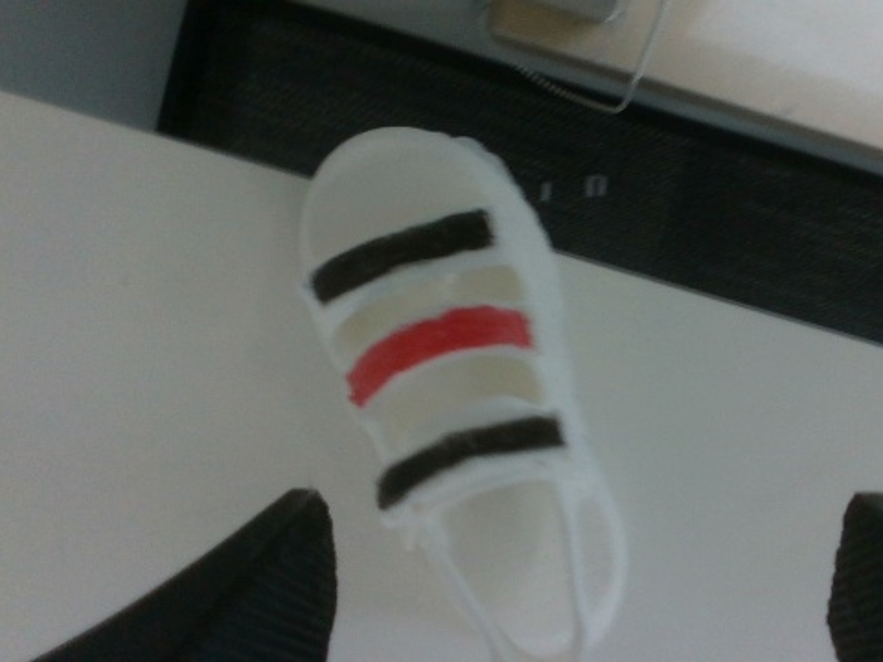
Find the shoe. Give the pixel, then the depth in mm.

(449, 368), 174 millimeters

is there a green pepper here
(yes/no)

No.

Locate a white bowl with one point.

No white bowl visible.

